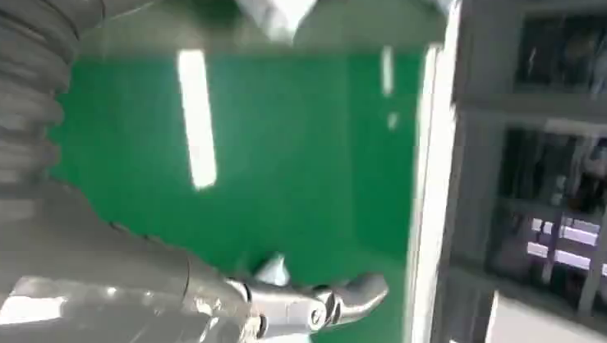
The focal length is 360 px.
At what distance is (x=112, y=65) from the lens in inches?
12.26

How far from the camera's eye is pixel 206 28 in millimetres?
352

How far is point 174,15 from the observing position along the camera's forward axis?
0.326 metres

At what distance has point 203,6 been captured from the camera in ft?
1.125

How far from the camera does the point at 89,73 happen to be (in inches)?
11.87

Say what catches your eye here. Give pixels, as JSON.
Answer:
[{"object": "belt", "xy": [295, 139]}]

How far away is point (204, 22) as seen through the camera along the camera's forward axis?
348 mm
